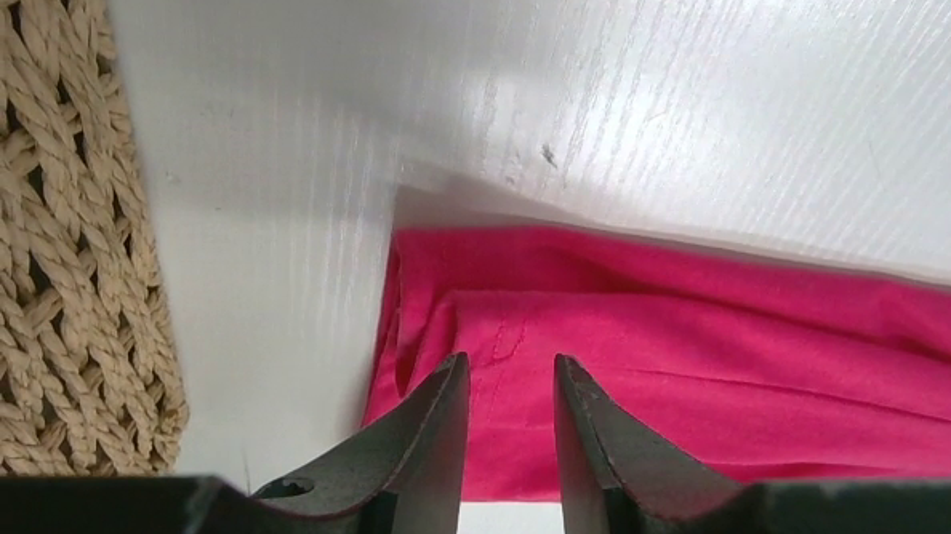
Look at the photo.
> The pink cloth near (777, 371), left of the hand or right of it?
right
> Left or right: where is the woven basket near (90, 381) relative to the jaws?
left
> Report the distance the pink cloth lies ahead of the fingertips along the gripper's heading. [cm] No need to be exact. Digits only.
3
